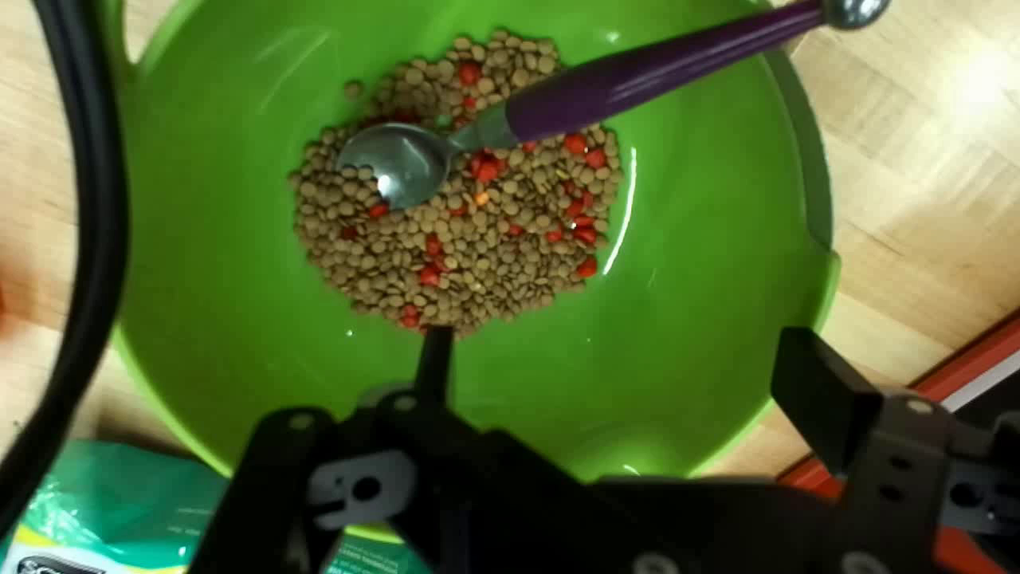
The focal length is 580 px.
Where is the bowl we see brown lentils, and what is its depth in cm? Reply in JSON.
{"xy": [478, 238], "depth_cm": 22.3}
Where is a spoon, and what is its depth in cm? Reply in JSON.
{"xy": [613, 88], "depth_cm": 11.3}
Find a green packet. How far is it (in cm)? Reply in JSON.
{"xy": [120, 493], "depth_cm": 25.0}
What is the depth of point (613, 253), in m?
0.232
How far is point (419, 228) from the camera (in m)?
0.219
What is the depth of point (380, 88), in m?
0.199
